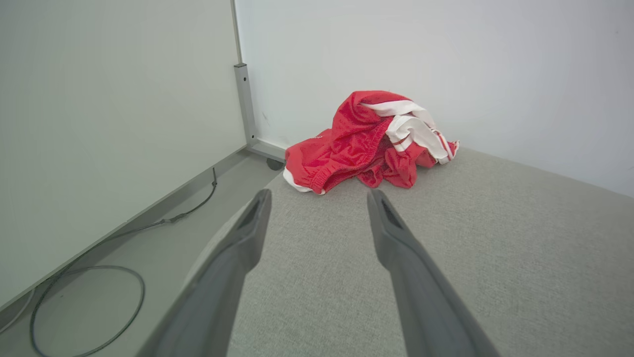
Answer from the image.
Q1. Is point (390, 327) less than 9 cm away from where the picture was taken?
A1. no

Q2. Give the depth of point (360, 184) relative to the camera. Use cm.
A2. It's roughly 36.6 cm from the lens.

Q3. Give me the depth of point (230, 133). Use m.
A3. Around 0.863 m.

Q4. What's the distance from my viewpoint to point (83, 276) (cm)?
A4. 57.8 cm, roughly.

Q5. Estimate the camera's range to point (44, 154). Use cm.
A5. It's roughly 44.2 cm from the lens.

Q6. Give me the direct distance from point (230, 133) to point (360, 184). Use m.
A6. Just about 0.637 m.

